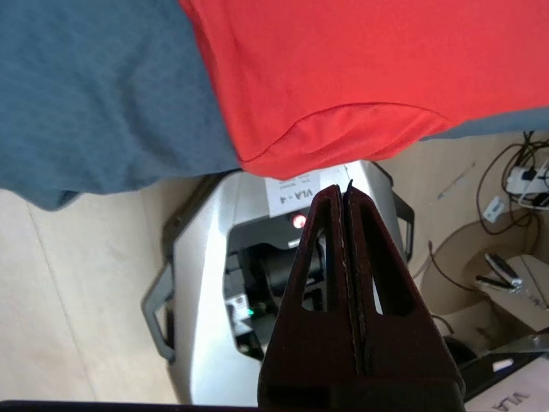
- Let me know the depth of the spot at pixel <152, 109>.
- 8.8in
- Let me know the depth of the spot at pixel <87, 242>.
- 31.4in
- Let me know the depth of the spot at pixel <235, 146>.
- 9.9in
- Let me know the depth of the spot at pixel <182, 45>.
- 8.1in
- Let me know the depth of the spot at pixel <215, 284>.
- 26.3in
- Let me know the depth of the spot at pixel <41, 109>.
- 7.9in
